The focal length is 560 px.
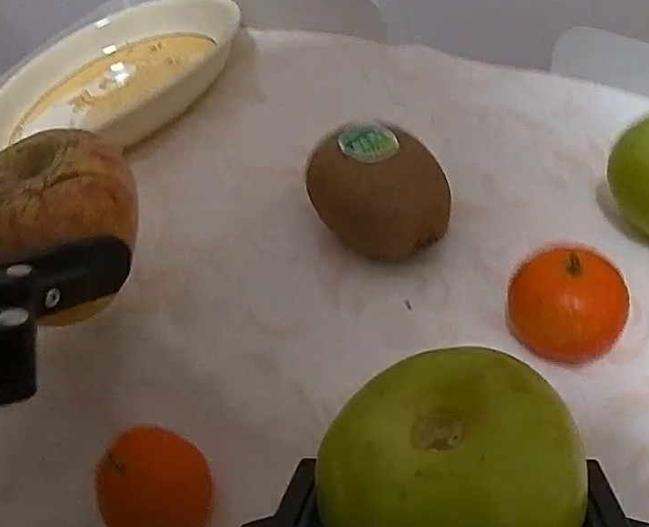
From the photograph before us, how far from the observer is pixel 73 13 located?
816 mm

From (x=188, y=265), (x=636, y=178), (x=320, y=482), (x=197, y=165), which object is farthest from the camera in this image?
(x=197, y=165)

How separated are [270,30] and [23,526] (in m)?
0.33

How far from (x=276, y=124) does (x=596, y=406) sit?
208 mm

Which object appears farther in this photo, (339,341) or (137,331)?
(137,331)

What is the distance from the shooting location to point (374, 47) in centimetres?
31.8

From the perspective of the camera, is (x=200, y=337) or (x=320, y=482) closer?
(x=320, y=482)

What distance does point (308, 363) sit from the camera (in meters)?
0.18

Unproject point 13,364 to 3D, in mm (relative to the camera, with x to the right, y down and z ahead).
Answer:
(-67, 18, 102)

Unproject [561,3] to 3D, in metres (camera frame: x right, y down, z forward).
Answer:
(0.463, -0.569, 1.003)

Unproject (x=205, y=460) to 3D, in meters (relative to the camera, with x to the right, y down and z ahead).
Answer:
(-0.037, 0.056, 0.153)

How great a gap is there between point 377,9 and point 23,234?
24.0cm

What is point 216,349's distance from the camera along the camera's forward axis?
19.4 centimetres

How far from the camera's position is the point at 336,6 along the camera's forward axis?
0.32 metres

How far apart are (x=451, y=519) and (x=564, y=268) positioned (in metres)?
0.10

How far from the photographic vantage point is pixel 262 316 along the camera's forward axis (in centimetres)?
20.0

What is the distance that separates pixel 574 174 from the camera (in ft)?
0.72

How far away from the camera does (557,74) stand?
26.2 cm

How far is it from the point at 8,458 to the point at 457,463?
18.6cm

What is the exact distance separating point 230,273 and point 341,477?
5.63 inches

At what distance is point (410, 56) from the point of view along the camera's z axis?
11.97 inches

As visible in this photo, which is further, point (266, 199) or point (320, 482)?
point (266, 199)

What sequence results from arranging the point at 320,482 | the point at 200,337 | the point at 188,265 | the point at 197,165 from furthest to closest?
the point at 197,165 → the point at 188,265 → the point at 200,337 → the point at 320,482
